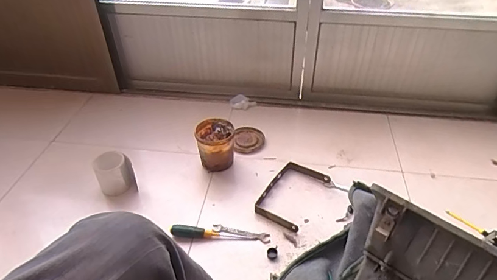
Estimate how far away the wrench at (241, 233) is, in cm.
100.1
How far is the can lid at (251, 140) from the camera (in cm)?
130.6
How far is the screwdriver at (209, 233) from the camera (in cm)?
97.6
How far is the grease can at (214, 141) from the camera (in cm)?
119.2
